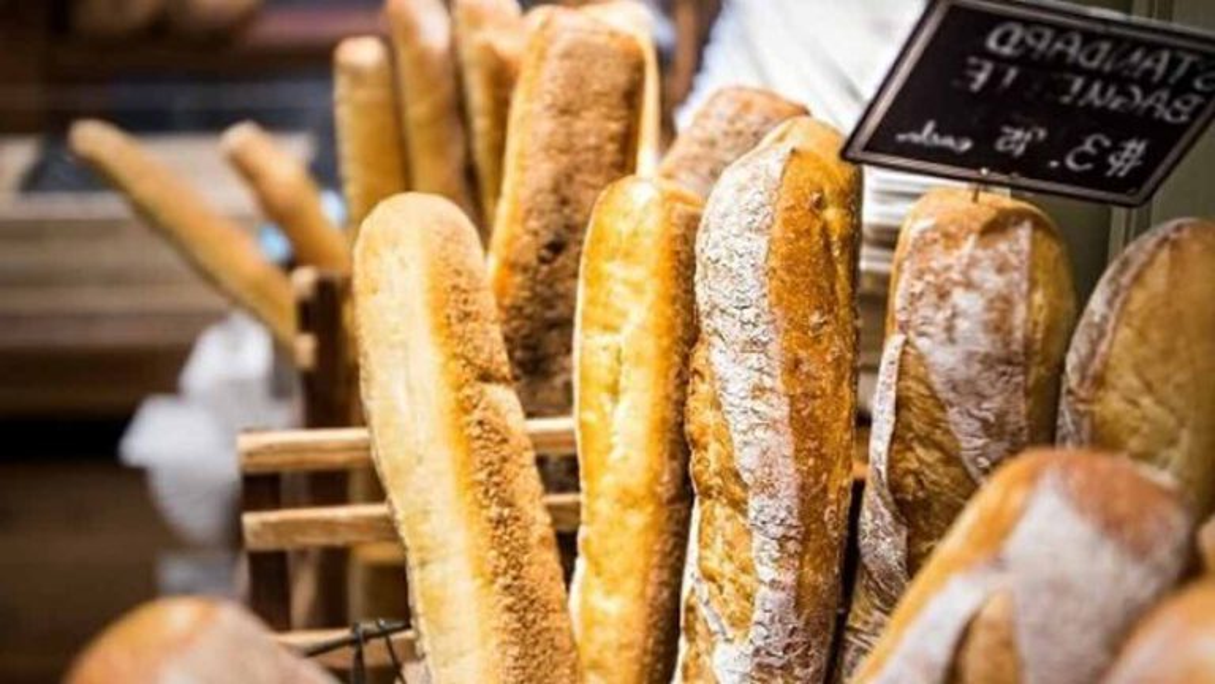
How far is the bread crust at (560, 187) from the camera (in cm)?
114.5
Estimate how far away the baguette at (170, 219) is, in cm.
188.3
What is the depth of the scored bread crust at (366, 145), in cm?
157.7
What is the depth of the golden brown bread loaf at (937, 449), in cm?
76.2
